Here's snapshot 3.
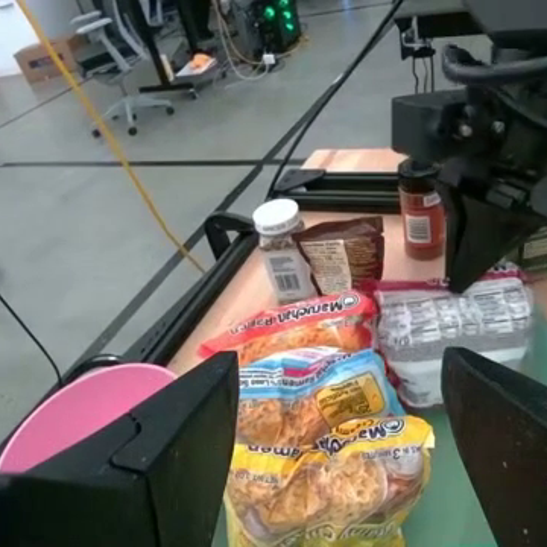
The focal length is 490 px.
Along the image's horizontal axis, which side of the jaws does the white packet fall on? right
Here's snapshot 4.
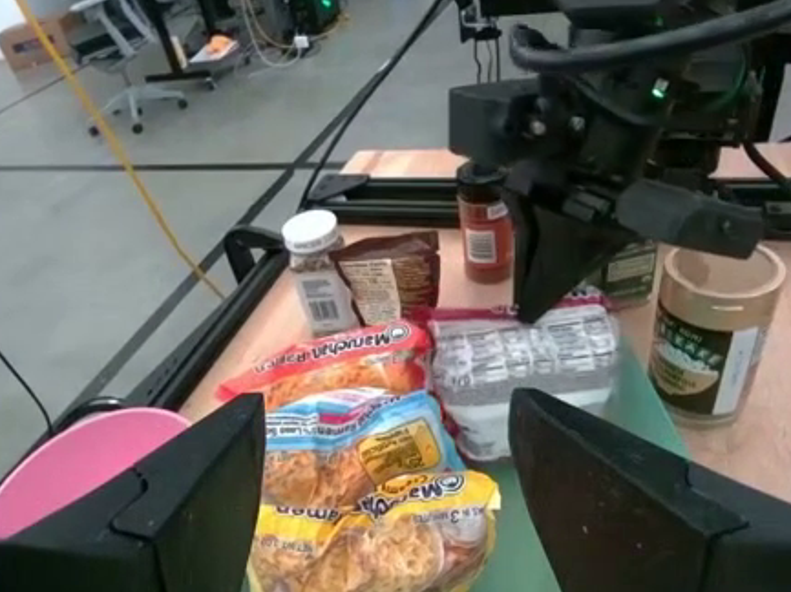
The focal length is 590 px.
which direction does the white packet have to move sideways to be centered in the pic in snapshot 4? left
